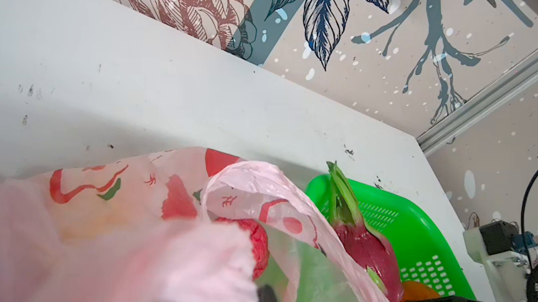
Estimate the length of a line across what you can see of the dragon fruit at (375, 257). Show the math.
Real span ≈ 13.9 cm
Opposite edges: (331, 192), (402, 297)
Apparent span = √((402 - 331)² + (297 - 192)²) = 127 px
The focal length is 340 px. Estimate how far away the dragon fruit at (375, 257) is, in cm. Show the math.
Depth = focal length × real span / apparent span = 340 × 13.9 / 127 = 37.2 cm
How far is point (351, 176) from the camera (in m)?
0.63
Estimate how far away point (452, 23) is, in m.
0.70
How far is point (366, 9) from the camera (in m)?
0.65
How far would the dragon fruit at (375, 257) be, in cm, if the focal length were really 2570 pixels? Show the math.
Depth = focal length × real span / apparent span = 2570 × 13.9 / 127 = 281.3 cm
